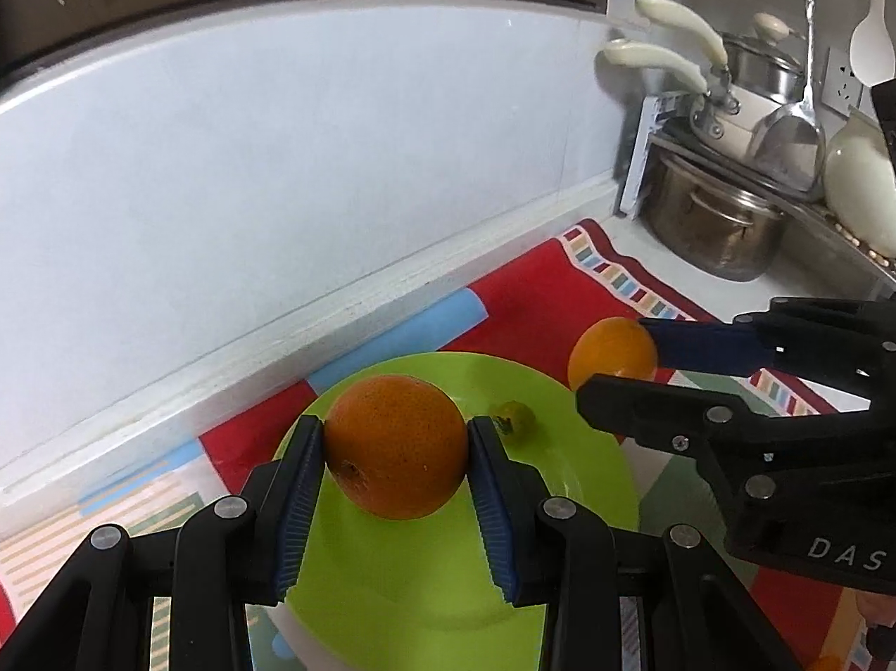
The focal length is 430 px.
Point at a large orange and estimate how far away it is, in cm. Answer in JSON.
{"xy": [396, 446], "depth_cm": 9.6}
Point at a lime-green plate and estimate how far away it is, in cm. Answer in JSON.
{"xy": [597, 473], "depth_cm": 23.2}
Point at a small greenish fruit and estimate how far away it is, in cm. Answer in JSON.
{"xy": [514, 418], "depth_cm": 25.2}
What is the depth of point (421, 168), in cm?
28.5
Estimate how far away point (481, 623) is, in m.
0.178
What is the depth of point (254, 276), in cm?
25.0
